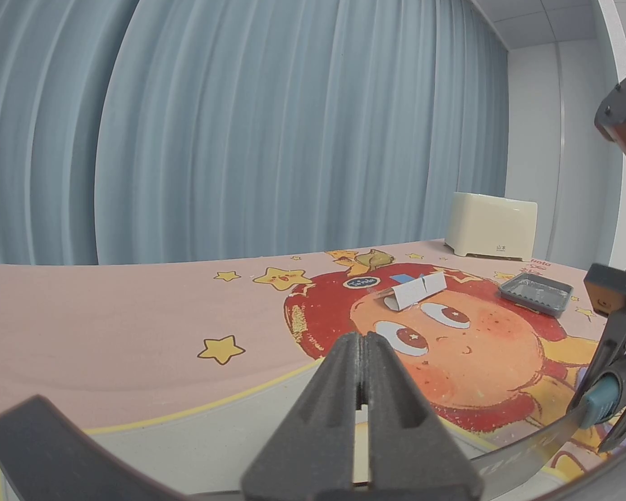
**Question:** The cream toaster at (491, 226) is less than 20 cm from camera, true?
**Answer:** no

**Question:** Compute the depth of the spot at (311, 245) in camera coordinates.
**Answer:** 104.2 cm

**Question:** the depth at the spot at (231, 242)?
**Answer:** 87.4 cm

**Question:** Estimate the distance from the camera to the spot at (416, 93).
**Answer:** 107.0 cm

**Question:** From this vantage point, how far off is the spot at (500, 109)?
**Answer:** 160.9 cm

